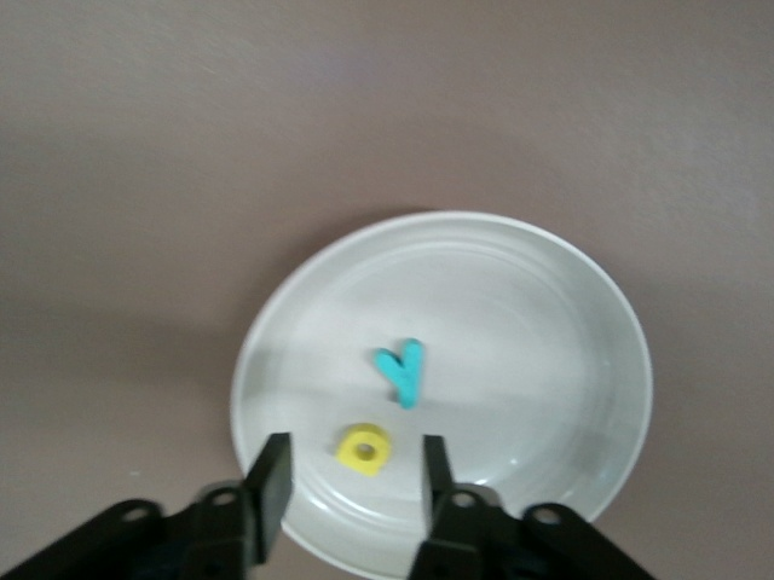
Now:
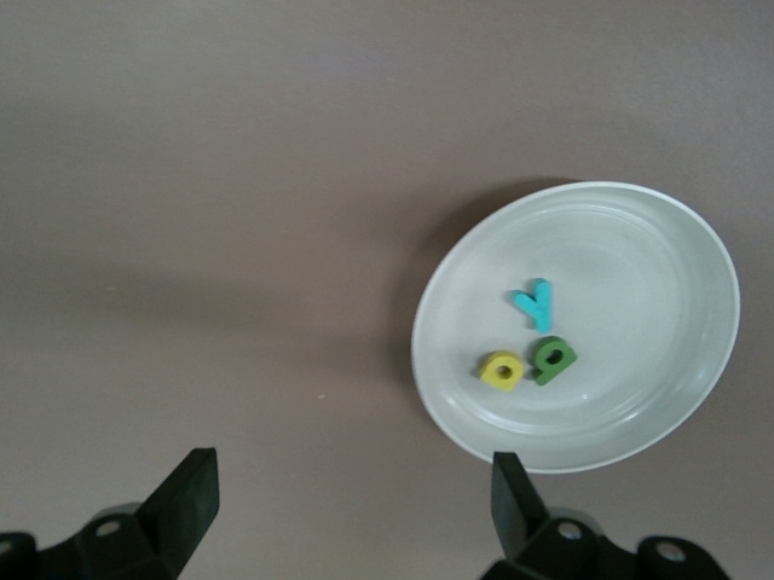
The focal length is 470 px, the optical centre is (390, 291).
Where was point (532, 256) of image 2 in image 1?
[398, 305]
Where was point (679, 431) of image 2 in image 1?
hidden
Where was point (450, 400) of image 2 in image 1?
[297, 485]
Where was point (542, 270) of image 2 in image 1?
[413, 324]
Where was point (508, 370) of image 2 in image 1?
[371, 449]
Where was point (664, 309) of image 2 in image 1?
[566, 379]
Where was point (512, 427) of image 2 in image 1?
[381, 521]
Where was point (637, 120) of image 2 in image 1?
[525, 143]
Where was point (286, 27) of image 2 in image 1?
out of view
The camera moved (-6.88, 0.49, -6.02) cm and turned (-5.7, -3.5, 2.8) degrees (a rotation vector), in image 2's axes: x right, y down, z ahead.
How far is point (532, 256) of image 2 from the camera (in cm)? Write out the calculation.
Match in image 1: (398, 305)
Lens distortion: small
Corrected for the turn = (398, 305) rotated by (5.7, 3.5, -2.8) degrees = (426, 257)
Parallax in x = 426 - 532 = -106 px
Pixels from centre = 426 - 390 = 36 px
Depth = (focal length * move right - pixels from centre * move ahead) / parallax = (470 * (-6.88) - 36 * (-6.02)) / (-106) = (-3233.6 - (-216.72)) / (-106) = -3016.88 / (-106) = 28.5 cm
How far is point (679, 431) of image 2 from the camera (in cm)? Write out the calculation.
Match in image 1: hidden, so can't triangulate
Depth: about 33.7 cm
